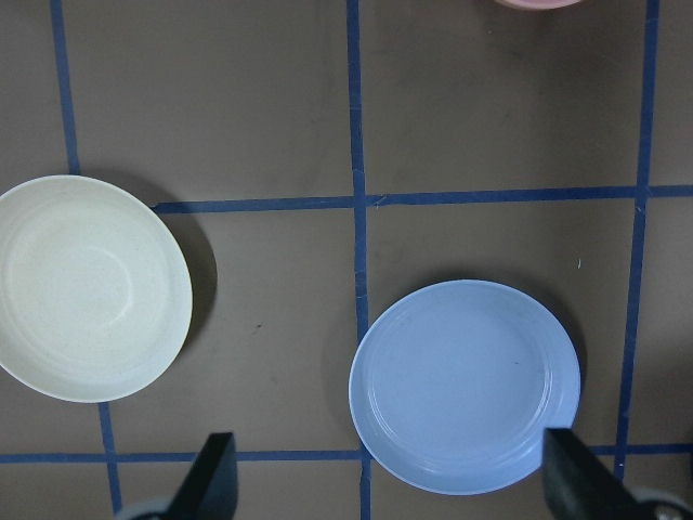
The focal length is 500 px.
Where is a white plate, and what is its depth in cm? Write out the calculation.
Location: (466, 368)
Endpoints: (395, 474), (530, 298)
Apparent size = sqrt((530 - 395)**2 + (474 - 298)**2) = 222 px
True size ~ 20.1 cm
Distance = focal length * true size / apparent size = 500 * 20.1 / 222 = 45.3 cm
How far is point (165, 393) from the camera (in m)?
0.475
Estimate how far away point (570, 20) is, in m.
0.406
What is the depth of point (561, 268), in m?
0.442
